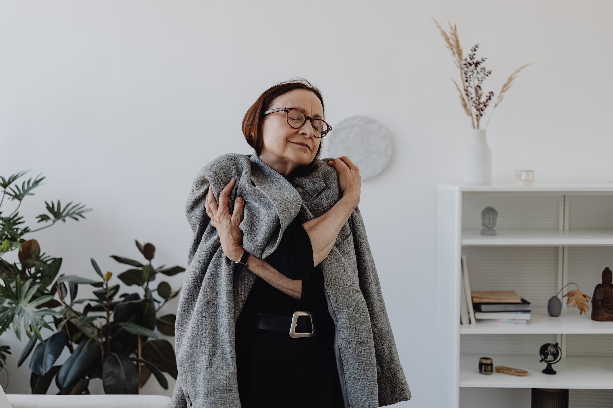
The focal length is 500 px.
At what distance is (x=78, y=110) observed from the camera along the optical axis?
2582mm

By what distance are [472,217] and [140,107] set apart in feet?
5.83

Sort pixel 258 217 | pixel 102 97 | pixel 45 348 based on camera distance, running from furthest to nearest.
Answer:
pixel 102 97, pixel 45 348, pixel 258 217

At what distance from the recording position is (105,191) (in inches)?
102

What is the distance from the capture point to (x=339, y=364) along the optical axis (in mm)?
1279

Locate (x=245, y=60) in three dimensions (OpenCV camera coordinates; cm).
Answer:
(-31, -72, 253)

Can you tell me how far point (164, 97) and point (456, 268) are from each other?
1.64 m

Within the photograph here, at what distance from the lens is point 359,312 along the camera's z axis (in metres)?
1.28

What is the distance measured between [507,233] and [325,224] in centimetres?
142

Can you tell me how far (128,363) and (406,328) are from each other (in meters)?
1.34

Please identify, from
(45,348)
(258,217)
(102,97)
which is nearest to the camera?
(258,217)

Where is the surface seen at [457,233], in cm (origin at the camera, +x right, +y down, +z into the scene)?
(64, 13, 213)

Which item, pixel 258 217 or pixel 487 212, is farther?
pixel 487 212

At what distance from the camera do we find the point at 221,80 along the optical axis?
8.34 feet

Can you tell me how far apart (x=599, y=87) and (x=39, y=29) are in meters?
2.80

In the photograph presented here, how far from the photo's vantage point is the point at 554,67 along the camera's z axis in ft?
8.03

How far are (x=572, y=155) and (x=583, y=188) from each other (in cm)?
42

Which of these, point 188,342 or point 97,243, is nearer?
point 188,342

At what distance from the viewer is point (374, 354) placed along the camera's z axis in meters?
1.30

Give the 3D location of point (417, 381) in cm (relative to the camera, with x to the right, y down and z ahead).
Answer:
(56, 91, 255)

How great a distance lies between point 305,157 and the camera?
131cm

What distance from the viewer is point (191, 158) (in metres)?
2.57

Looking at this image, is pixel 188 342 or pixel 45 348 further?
pixel 45 348
